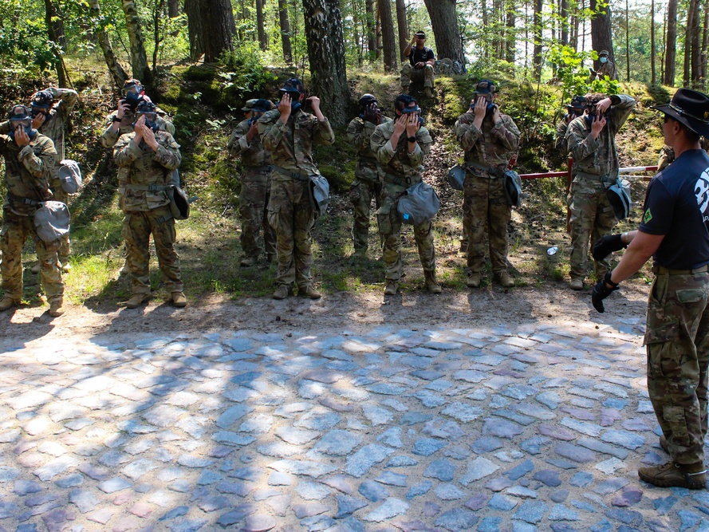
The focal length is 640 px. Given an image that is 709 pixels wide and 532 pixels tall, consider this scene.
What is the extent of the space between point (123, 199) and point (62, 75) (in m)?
5.57

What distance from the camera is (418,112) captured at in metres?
7.68

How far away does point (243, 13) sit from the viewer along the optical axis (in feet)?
106

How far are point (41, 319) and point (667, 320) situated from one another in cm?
652

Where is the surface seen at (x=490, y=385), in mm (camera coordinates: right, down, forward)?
(1165, 1022, 5478)

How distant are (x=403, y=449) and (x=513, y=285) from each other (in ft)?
14.2

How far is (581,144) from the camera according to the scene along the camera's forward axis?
26.3 ft

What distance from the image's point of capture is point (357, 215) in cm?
995

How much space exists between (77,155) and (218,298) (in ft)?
18.0

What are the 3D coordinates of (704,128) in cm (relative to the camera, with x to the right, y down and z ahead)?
(213, -84, 391)

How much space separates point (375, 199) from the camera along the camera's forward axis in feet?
36.4

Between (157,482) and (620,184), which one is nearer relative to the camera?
(157,482)

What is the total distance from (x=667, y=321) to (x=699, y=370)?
1.26ft

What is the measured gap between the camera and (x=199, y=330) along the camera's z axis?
23.3 ft

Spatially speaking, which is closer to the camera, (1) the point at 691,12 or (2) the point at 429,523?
(2) the point at 429,523

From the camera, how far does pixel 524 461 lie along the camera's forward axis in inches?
171

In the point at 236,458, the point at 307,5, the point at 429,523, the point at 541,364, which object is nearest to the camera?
the point at 429,523

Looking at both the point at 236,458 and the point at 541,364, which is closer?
the point at 236,458

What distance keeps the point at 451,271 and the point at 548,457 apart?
4853 mm

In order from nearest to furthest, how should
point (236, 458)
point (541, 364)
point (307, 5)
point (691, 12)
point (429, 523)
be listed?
point (429, 523) → point (236, 458) → point (541, 364) → point (307, 5) → point (691, 12)

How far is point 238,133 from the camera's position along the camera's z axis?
9030mm

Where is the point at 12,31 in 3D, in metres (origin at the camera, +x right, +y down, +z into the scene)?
(-5.83, -4.00, 10.84)

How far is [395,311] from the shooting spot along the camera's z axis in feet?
25.1
